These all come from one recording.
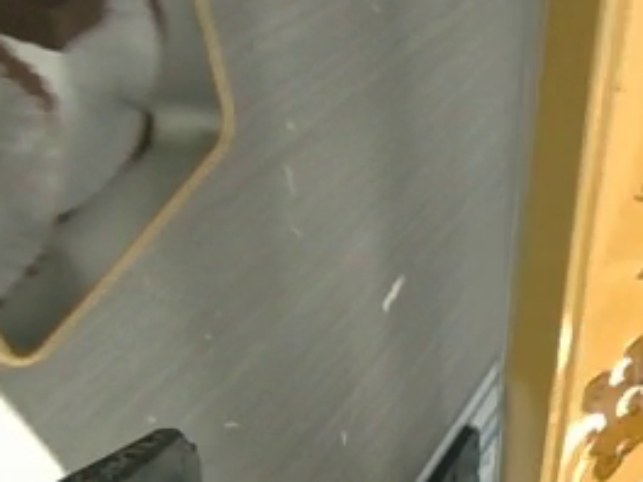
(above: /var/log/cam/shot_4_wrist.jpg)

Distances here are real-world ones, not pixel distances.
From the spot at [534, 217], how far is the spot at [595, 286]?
Around 18mm
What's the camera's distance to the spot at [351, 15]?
Around 528mm
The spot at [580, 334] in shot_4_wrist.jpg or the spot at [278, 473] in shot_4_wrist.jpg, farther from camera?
The spot at [278, 473] in shot_4_wrist.jpg
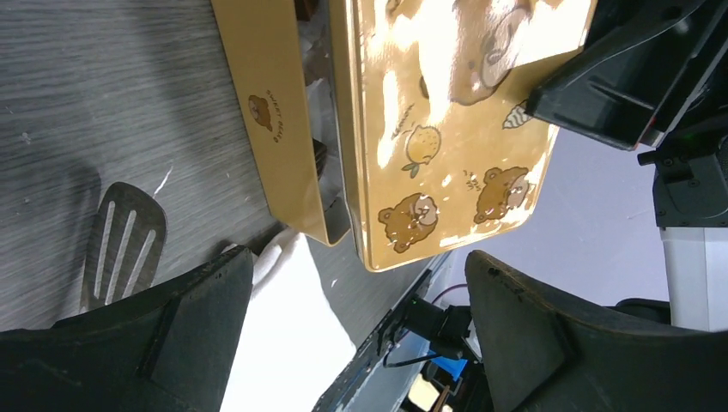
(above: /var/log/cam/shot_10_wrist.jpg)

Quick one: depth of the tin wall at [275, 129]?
Around 197mm
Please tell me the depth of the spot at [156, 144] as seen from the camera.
Around 171mm
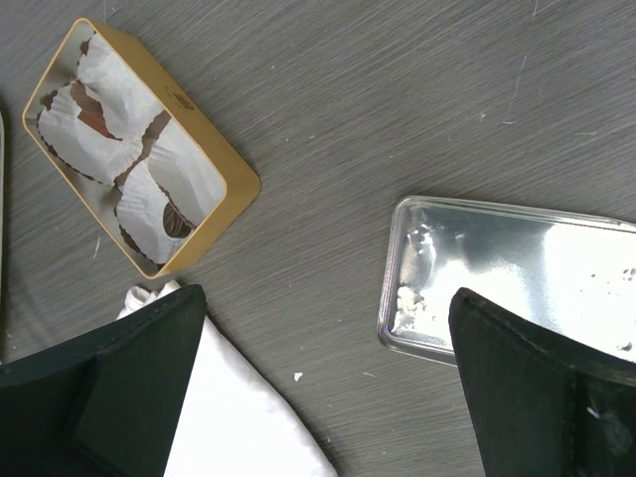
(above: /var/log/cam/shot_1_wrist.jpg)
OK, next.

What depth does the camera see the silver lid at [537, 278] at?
Around 296mm
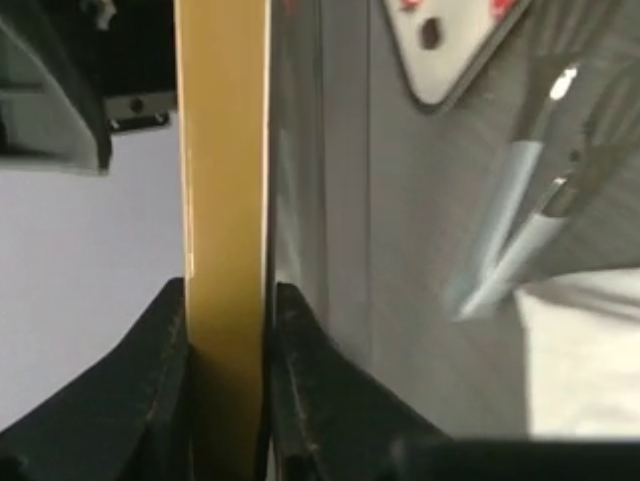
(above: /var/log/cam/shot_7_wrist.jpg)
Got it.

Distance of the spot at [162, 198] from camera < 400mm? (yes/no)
No
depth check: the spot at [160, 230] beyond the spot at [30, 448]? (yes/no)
Yes
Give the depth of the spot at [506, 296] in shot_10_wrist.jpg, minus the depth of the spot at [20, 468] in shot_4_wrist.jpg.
-236mm
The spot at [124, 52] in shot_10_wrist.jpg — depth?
Around 146mm
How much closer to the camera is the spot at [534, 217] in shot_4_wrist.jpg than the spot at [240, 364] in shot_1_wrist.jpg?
194mm
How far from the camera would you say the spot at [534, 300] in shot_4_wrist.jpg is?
Around 196mm
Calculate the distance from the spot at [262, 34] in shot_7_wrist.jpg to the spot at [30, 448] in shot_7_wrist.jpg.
Around 50mm
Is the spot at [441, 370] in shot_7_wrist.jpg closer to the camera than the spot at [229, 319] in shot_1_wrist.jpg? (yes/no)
No
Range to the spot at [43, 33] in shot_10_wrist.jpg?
Around 123mm
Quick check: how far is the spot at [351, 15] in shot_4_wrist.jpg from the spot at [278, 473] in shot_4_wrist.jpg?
Around 229mm
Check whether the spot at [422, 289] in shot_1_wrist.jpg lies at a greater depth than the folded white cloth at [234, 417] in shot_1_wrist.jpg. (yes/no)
No
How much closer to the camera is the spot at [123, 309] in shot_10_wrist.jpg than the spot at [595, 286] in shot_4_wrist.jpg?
108mm
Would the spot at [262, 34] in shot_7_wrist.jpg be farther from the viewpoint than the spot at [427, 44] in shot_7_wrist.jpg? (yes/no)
No
